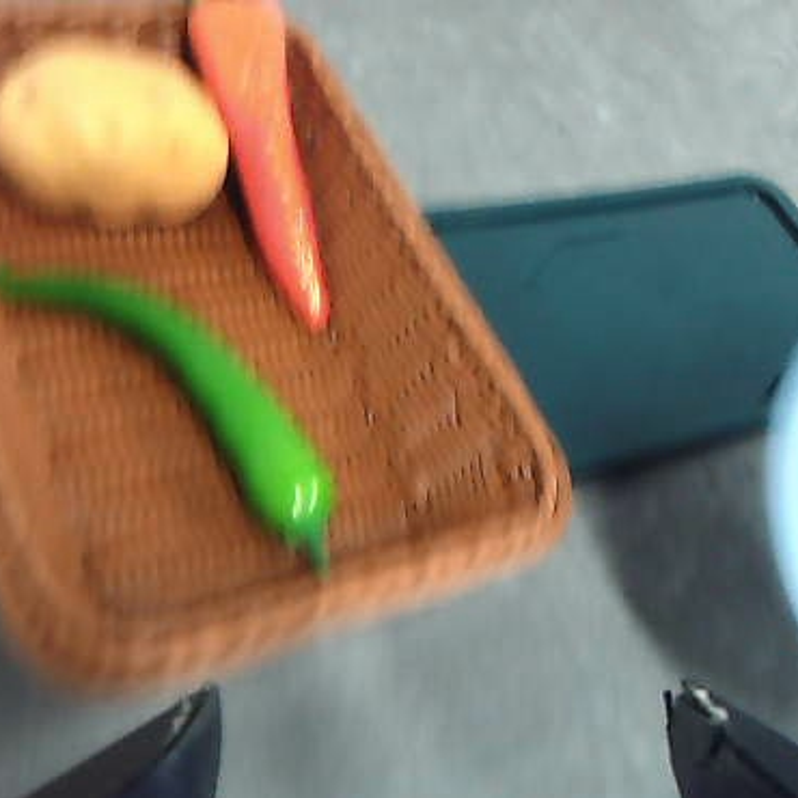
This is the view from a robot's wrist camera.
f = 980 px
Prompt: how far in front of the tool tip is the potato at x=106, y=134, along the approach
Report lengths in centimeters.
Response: It's 29.7 cm.

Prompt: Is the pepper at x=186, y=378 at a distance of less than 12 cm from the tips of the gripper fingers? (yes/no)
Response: No

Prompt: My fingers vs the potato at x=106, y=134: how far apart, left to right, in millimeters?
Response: Approximately 131 mm left.

